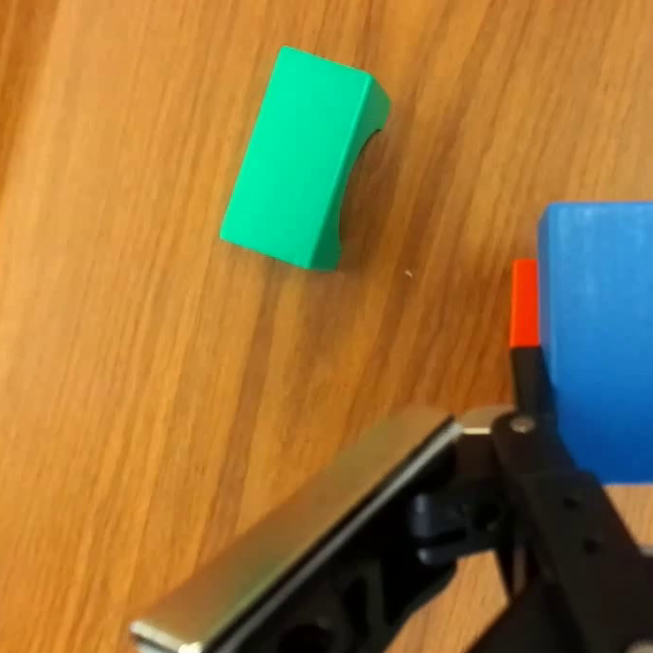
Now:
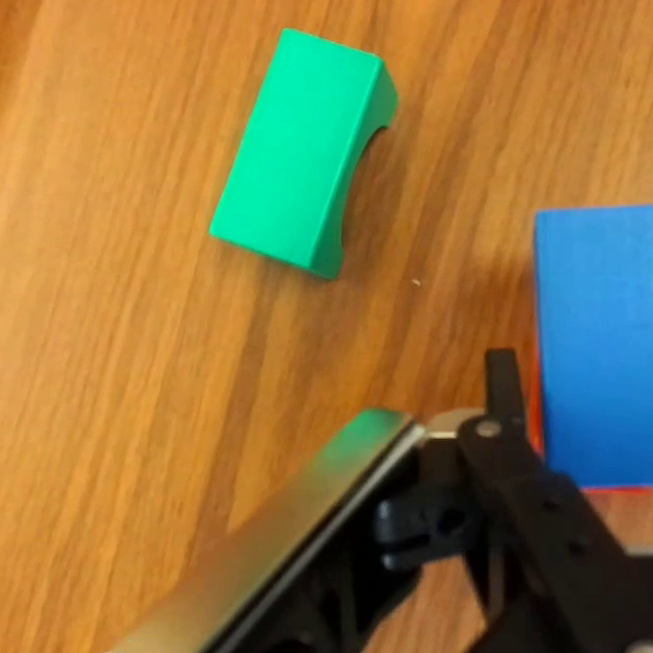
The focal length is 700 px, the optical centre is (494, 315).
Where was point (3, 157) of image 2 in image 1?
[32, 153]
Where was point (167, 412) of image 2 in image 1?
[189, 388]
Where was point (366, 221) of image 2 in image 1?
[362, 217]
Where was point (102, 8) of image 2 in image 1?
[114, 10]
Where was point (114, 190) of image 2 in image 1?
[133, 186]
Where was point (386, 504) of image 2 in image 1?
on the gripper
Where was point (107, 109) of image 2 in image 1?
[123, 109]
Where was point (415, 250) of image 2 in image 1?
[407, 244]
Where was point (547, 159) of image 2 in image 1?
[529, 160]
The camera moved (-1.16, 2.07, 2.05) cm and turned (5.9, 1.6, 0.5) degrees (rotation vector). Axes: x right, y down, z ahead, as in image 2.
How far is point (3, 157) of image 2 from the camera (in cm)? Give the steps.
Same point in image 1: (32, 153)
Lens distortion: small
Without the rotation = (32, 153) rotated by (-5.9, -1.6, -0.5) degrees = (11, 229)
Parallax in y = 229 - 157 = 72 px
Pixels from centre = 229 - 315 = -86 px
Depth = (focal length · move down - pixels from centre · move ahead) / parallax = (700 · 2.07 - (-86) · 2.05) / 72 = (1449 - (-176.3)) / 72 = 1625.3 / 72 = 22.6 cm
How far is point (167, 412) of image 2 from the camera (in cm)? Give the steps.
Same point in image 1: (189, 388)
Lens distortion: small
Without the rotation = (189, 388) rotated by (-5.9, -1.6, -0.5) degrees = (161, 466)
Parallax in y = 466 - 412 = 54 px
Pixels from centre = 466 - 315 = 151 px
Depth = (focal length · move down - pixels from centre · move ahead) / parallax = (700 · 2.07 - 151 · 2.05) / 54 = (1449 - 309.55) / 54 = 1139.45 / 54 = 21.1 cm
